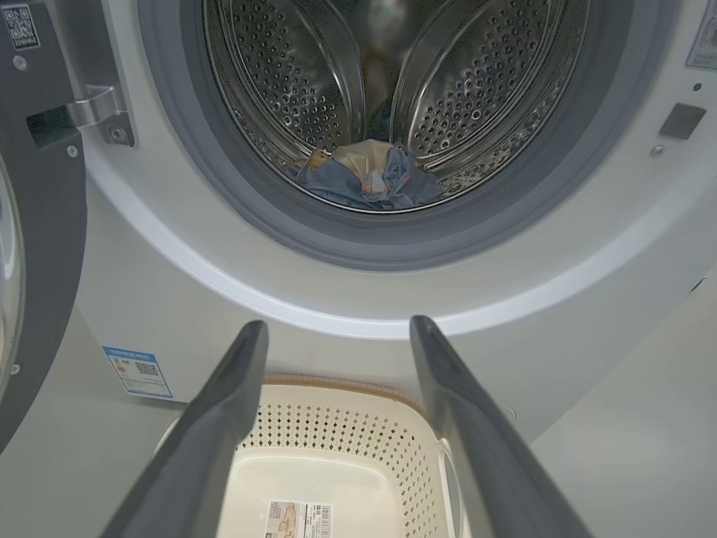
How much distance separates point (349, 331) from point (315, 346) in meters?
0.044

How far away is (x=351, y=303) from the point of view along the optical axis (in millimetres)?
364

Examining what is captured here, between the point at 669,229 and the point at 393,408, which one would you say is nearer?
the point at 669,229

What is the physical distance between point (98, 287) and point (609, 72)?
44.9 centimetres

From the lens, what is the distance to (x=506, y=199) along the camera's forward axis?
293 mm

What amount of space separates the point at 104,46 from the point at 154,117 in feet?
0.166

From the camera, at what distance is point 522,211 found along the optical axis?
288 millimetres

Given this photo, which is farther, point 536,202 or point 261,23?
point 261,23

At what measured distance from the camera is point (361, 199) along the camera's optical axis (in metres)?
0.399

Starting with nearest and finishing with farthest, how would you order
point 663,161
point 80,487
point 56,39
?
point 56,39 → point 663,161 → point 80,487

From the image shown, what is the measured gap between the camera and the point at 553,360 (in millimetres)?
383

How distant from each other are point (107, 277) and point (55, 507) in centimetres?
28.5

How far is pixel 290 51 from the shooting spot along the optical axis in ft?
1.592

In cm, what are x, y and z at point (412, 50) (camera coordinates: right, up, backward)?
(7.6, 30.3, -50.4)

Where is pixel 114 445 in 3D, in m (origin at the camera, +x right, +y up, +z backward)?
(-0.308, -0.225, -0.441)

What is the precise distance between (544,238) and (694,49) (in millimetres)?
147

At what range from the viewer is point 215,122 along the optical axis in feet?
0.868

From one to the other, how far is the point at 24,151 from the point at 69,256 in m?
0.073

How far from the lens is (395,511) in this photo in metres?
0.431

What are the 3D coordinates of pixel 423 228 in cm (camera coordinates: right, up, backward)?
(5.6, 3.5, -32.1)

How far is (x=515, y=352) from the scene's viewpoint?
1.235 ft

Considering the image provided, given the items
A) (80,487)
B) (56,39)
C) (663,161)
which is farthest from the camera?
(80,487)

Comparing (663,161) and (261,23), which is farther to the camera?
(261,23)
